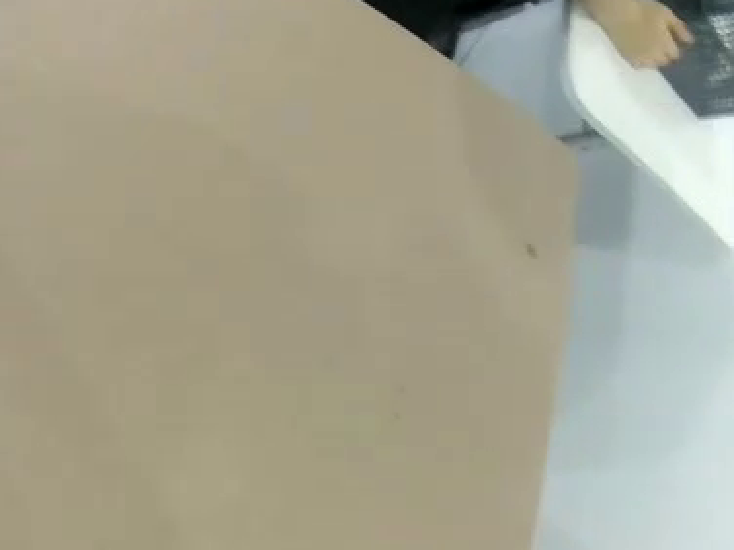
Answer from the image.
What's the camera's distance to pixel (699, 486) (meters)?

Around 0.376 m.

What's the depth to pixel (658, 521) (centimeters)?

Around 38.1 cm.

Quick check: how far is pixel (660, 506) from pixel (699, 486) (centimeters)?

Around 2.7 cm.

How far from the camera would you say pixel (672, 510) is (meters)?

Around 0.379 m.

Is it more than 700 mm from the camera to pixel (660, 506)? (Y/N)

N.

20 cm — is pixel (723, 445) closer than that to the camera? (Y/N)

N.

